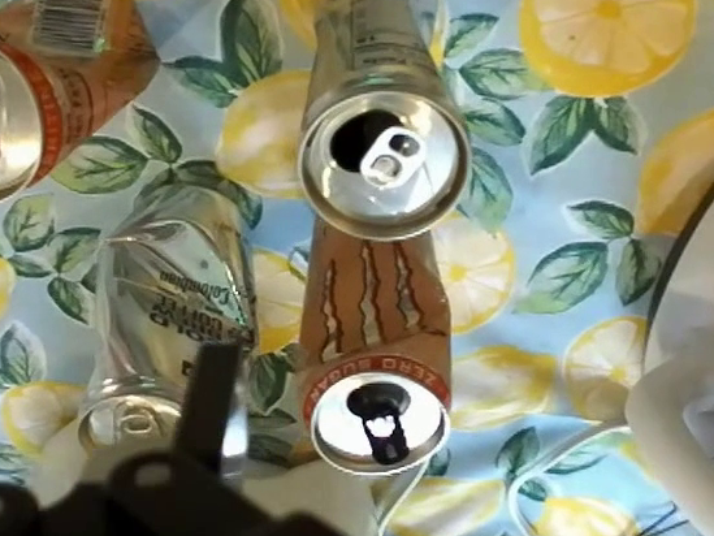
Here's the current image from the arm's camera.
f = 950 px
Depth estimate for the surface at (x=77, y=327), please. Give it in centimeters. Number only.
53.1

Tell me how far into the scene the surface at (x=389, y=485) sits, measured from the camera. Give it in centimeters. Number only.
59.9

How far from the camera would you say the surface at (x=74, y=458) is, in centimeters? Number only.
52.8

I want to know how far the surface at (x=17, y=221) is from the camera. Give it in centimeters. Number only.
49.0

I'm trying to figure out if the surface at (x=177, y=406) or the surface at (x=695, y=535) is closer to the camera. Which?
surface at (x=177, y=406)

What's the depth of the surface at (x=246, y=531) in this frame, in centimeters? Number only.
10.0

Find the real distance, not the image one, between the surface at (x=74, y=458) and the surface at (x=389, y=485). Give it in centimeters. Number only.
19.4

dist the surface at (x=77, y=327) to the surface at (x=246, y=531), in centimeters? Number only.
45.6

